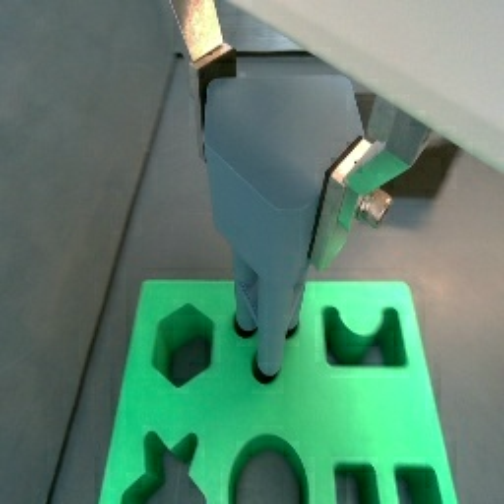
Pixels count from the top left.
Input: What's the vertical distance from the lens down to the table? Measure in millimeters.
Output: 277 mm.
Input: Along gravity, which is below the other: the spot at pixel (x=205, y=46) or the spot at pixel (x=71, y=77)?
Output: The spot at pixel (x=71, y=77).
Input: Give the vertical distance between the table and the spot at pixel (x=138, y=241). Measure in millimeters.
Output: 0 mm.
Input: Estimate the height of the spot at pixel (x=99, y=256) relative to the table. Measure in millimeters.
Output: 18 mm.
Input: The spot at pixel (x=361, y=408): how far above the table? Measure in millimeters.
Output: 49 mm.
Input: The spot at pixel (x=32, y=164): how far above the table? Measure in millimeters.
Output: 85 mm.
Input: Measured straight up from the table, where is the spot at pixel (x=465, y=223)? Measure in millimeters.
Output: 0 mm.
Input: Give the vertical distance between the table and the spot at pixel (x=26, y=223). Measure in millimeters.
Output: 73 mm.
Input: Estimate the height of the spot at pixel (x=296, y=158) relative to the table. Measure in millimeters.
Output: 186 mm.
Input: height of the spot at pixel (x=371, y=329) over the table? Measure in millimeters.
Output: 49 mm.
